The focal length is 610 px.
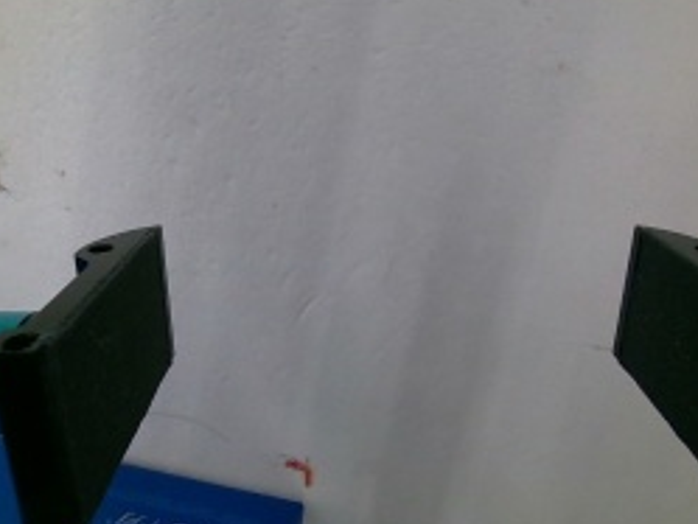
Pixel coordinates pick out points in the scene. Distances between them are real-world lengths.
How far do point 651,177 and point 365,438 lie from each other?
0.12 meters

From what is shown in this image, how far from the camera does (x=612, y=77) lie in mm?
169

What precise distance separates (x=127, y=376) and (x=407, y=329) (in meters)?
0.11

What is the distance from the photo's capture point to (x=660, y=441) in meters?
0.19

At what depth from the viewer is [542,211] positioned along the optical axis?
178 mm

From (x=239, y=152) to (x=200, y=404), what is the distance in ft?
0.27

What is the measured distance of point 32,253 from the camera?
7.70 inches

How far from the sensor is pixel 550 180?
0.18m

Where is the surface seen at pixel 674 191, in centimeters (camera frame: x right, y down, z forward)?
(9.3, -2.0, 17.3)

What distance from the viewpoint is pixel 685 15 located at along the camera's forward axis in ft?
0.54

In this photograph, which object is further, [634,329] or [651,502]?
[651,502]

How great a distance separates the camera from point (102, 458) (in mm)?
76

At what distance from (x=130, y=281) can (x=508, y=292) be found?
124 mm

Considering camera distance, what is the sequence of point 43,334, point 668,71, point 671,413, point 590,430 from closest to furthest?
1. point 43,334
2. point 671,413
3. point 668,71
4. point 590,430

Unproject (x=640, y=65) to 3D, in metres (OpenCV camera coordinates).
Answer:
(0.081, -0.055, 0.168)

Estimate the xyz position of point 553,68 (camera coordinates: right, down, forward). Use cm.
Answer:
(5.8, -5.4, 17.0)

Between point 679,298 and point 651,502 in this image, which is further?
point 651,502

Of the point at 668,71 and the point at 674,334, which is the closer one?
the point at 674,334

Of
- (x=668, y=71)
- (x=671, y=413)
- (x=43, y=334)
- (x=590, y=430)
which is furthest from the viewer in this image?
(x=590, y=430)

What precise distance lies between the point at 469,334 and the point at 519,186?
47mm

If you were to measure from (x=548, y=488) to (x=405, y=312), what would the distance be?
0.237 ft

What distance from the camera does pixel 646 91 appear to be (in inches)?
6.66

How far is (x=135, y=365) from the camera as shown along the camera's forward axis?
89 mm
